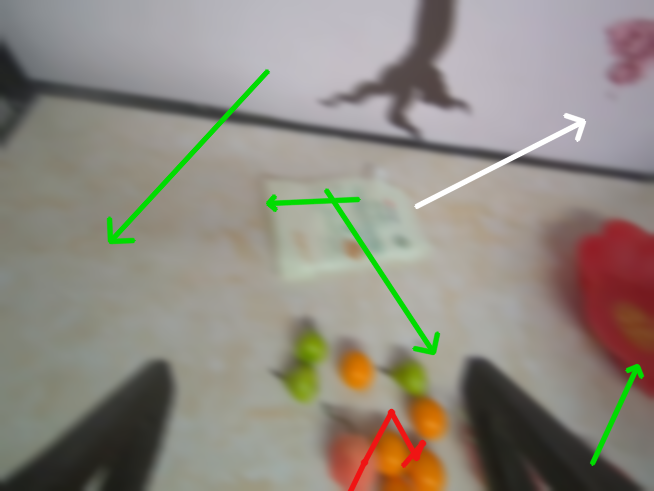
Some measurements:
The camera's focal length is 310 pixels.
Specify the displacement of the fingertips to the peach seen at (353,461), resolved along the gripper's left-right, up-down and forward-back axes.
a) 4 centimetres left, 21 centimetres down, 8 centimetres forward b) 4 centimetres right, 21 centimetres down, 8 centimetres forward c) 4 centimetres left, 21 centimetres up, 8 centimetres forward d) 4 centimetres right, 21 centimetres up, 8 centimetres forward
b)
